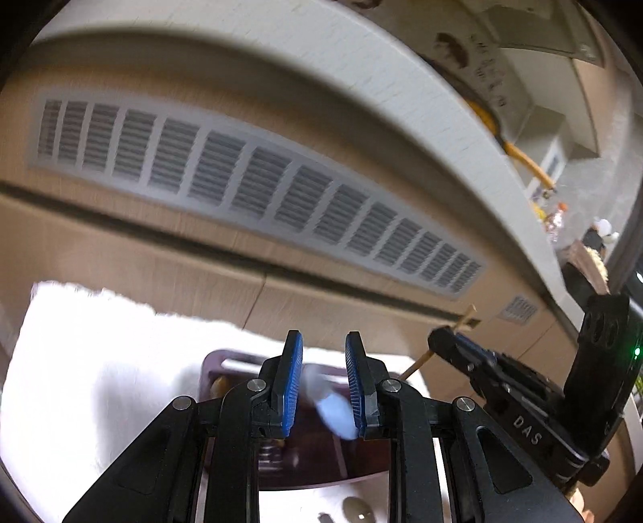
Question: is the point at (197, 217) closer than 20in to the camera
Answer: yes

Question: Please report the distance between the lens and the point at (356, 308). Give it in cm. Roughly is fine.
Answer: 31

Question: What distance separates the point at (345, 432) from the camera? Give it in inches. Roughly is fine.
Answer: 6

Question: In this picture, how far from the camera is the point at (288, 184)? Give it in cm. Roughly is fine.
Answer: 19

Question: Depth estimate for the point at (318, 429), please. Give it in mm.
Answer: 153

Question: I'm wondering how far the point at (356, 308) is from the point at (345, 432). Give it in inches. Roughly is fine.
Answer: 7

